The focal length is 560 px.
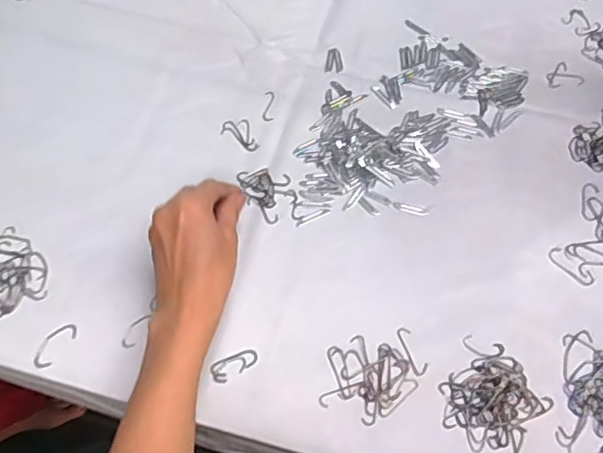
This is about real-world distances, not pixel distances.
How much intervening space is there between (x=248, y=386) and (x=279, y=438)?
4.7 cm

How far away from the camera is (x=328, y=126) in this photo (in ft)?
1.884

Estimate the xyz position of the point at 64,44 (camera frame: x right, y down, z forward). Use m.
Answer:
(-0.260, -0.200, 0.612)

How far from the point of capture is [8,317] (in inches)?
18.67

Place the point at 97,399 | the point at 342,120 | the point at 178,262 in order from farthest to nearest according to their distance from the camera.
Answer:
the point at 342,120 → the point at 97,399 → the point at 178,262

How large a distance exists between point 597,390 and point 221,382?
31.0 cm

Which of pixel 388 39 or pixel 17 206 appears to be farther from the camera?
pixel 388 39

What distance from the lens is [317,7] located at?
25.69 inches

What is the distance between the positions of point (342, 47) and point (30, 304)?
41.2 cm

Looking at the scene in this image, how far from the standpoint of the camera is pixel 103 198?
53.1 centimetres

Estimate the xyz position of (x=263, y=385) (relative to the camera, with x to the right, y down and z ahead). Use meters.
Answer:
(-0.031, 0.130, 0.456)

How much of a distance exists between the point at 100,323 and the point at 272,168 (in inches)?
8.34

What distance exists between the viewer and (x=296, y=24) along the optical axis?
2.092 feet

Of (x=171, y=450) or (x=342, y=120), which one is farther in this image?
(x=342, y=120)

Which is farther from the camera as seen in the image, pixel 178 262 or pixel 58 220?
pixel 58 220

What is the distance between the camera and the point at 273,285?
49.7 cm

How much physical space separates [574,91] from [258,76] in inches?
13.53

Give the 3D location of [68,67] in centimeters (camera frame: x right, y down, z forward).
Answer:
(-24.9, -17.1, 59.9)

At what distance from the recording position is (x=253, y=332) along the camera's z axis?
47.6 cm

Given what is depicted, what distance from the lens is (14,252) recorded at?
1.634 ft

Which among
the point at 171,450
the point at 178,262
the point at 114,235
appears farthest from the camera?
the point at 114,235

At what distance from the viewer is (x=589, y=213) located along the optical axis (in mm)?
542

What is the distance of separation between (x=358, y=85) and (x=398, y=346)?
0.925 ft
